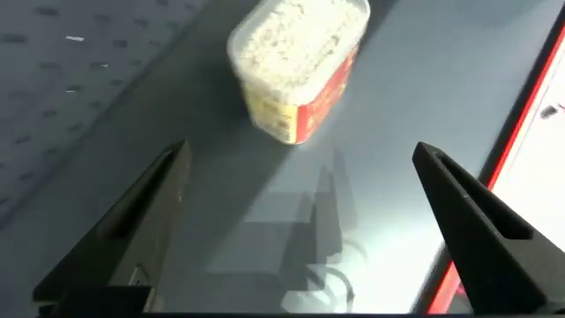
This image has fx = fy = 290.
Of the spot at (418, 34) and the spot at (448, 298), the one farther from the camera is the spot at (418, 34).
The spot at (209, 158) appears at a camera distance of 27 cm.
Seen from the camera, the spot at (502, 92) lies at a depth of 28 cm.
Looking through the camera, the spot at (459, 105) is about 28 cm away.
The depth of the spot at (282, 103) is 18 cm.
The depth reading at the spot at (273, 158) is 27 cm.
